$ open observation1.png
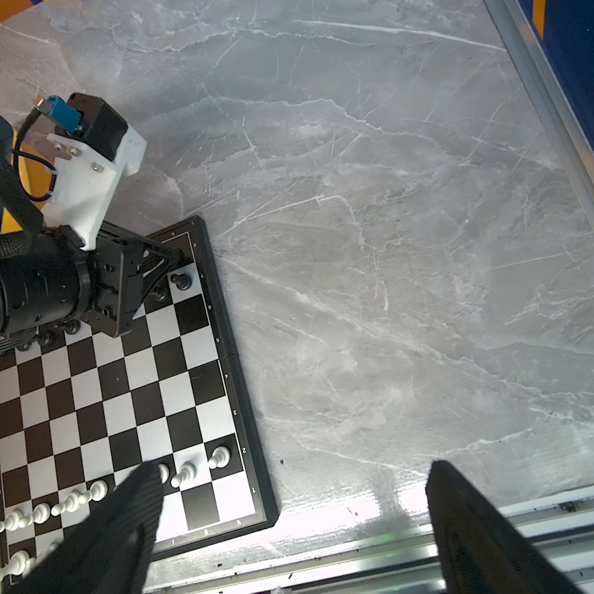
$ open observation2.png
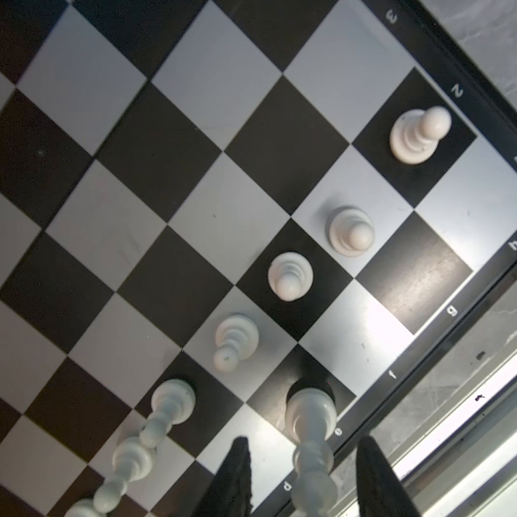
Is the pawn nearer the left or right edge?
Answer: right
